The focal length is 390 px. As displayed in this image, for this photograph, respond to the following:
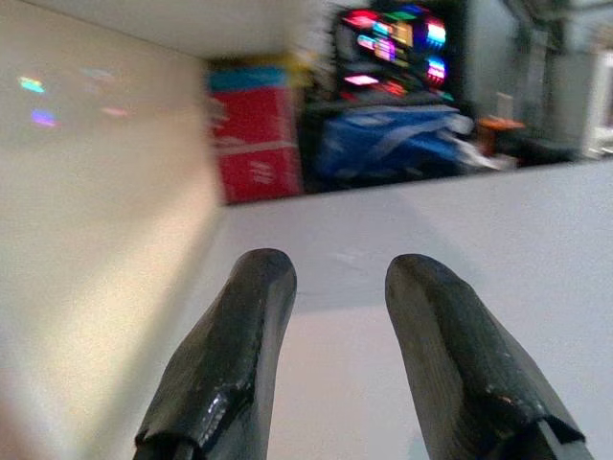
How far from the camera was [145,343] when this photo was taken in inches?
11.62

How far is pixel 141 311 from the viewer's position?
300 mm

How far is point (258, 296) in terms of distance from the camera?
0.07m

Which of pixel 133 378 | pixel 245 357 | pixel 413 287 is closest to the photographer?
pixel 245 357

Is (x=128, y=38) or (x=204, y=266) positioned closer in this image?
(x=128, y=38)

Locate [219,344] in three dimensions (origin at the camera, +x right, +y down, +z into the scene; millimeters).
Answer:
(-15, 18, 63)

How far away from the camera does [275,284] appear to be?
8.2cm

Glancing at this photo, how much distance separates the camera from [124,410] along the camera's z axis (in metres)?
0.24

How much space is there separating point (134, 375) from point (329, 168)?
656 mm

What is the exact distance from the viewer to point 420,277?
84 mm

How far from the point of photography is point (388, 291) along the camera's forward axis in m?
0.11

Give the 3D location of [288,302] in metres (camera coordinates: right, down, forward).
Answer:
(-0.005, 0.018, 0.096)

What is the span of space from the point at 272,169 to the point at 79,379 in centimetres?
59.8

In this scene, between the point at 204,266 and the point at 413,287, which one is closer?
the point at 413,287

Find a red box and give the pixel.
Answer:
(254,144)

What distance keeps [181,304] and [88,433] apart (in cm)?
17.0

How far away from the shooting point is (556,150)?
0.81m
